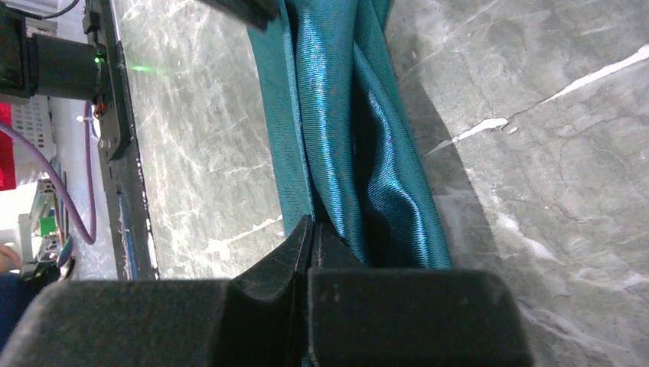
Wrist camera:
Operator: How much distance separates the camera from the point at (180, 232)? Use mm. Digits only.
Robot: 274
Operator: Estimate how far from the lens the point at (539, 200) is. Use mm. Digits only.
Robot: 98
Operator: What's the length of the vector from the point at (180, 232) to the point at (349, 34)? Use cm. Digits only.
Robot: 22.4
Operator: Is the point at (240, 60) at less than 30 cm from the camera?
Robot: yes
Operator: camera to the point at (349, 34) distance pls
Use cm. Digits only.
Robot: 11.8
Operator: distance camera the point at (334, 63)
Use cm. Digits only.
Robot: 11.6
